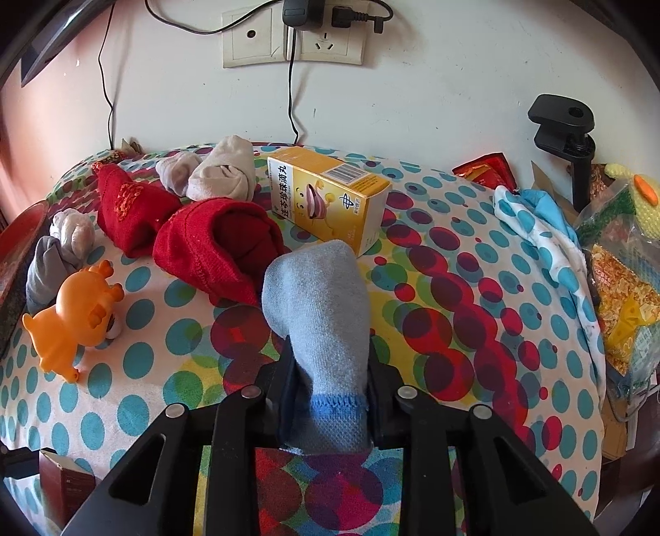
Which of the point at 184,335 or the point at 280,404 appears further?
the point at 184,335

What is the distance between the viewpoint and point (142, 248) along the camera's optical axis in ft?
0.508

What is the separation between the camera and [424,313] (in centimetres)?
14.5

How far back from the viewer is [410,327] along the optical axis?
13.9 cm

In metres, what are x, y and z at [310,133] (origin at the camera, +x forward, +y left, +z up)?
(0.278, 0.022, 0.183)

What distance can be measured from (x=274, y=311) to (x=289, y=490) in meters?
0.086

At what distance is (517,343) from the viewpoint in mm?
132

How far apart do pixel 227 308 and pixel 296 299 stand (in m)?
0.062

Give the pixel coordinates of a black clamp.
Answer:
[565,136]

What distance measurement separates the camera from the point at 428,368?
4.85 inches

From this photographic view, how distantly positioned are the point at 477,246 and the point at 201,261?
0.677 ft

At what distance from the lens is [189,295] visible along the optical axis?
145 millimetres

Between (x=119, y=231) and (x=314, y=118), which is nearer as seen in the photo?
(x=119, y=231)

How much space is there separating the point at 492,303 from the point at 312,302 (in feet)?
0.439

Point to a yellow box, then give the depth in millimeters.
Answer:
(330, 193), 148 millimeters

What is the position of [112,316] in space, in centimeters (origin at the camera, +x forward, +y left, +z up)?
(11.3, 13.2, -2.2)

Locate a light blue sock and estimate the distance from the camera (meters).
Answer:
(322,313), 0.093 meters

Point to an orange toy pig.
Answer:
(74, 317)

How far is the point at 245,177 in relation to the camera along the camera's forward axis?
16.7 centimetres

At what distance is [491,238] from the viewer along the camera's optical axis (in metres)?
0.198

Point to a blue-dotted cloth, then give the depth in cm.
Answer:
(544, 230), 17.0 cm
